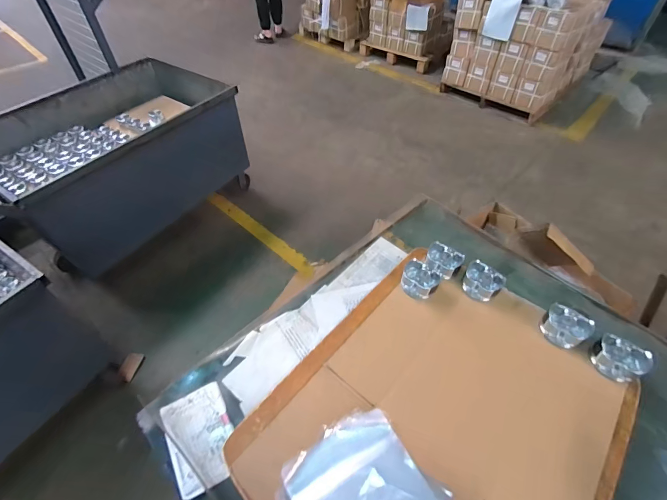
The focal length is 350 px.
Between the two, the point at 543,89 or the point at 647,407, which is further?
the point at 543,89

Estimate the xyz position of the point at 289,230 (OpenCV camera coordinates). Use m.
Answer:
(-0.248, -0.109, 1.978)

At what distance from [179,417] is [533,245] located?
126.8 cm

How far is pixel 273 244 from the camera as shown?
1.88 m

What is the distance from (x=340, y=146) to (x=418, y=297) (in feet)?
5.75

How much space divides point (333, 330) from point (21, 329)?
971mm

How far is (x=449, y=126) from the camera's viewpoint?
2534mm

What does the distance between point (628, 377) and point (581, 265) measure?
19.42 inches

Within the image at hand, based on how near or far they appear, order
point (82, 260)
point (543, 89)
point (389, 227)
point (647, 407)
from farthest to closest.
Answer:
point (543, 89)
point (82, 260)
point (389, 227)
point (647, 407)

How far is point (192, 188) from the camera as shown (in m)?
1.80

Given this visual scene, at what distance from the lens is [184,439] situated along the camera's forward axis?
1.921 feet

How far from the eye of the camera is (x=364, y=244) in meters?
0.87

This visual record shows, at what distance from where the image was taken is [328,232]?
1.96m

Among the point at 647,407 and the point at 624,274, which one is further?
the point at 624,274

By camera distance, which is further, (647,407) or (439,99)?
(439,99)

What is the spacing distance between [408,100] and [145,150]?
1833 millimetres

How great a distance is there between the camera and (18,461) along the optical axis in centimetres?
118.1

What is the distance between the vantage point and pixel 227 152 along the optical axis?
1.87 m

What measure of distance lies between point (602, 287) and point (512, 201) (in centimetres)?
111.6

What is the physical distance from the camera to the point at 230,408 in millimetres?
623

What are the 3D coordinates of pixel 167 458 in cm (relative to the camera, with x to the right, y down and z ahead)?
(-26.9, 33.8, 56.6)

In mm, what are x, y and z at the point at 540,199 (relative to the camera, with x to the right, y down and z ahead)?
(1247, -308, 2101)

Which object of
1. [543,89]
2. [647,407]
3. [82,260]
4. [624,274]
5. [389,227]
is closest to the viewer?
[647,407]
